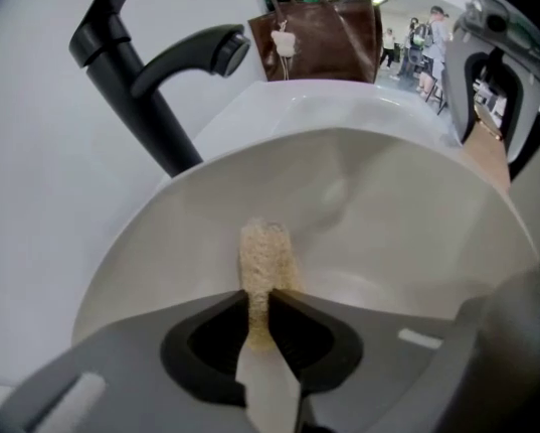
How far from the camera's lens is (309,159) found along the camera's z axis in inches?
3.62

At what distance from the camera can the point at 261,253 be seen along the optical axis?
4.28 inches

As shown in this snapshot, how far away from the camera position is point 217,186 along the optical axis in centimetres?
9.1

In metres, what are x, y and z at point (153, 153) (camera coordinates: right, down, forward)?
(-0.100, -0.056, 0.104)

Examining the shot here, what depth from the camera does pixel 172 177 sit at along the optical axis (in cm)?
13.0

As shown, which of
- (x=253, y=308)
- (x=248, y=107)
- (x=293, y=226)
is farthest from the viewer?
(x=248, y=107)

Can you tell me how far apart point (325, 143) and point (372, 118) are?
22.6 cm

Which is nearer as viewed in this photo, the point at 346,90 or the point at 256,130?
the point at 256,130

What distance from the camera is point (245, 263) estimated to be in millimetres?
105

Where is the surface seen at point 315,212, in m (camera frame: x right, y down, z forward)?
(0.033, -0.003, 0.110)

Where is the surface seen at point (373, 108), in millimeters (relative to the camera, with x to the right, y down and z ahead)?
(190, -192, 216)

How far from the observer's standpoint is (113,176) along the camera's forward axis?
12.5 centimetres

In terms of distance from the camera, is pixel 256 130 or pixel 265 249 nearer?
pixel 265 249

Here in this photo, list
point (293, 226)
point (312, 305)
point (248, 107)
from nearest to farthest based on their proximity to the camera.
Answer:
point (312, 305) < point (293, 226) < point (248, 107)

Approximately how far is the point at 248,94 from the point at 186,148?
263 mm

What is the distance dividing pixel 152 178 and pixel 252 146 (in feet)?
0.60

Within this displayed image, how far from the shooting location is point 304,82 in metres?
0.28

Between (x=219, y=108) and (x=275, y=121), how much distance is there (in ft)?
0.45

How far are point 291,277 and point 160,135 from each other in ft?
0.51

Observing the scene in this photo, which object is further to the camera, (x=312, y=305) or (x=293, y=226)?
(x=293, y=226)

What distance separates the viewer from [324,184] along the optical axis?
0.10 meters

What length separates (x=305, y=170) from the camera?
96 mm

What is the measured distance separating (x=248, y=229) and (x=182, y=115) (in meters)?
0.23
